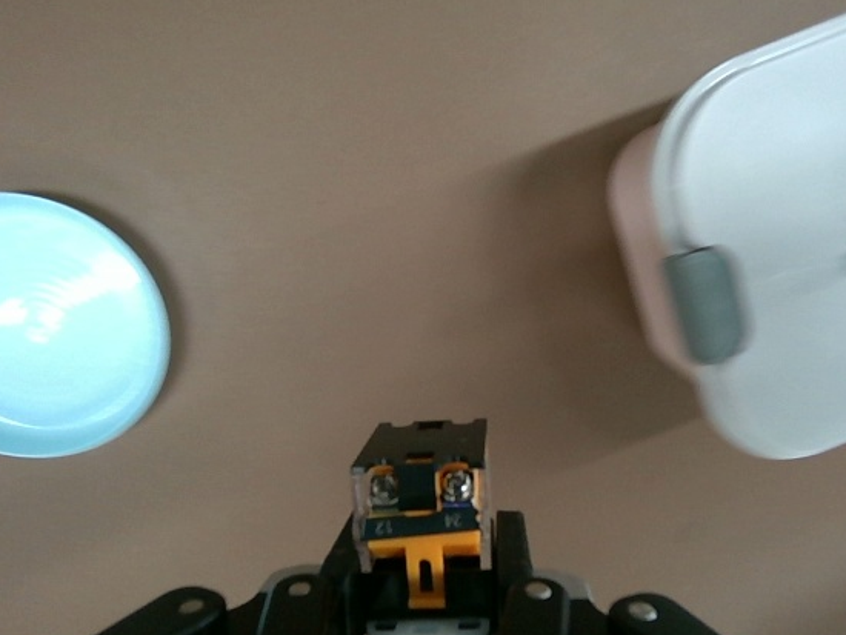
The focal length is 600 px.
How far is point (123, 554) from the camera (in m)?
0.467
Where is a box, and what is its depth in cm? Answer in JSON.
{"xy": [823, 225], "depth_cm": 32.9}
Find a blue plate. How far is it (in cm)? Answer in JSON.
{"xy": [59, 326], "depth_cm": 42.1}
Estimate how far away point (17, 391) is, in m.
0.426
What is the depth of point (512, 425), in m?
0.490
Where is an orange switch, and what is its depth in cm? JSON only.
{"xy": [422, 494], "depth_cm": 12.4}
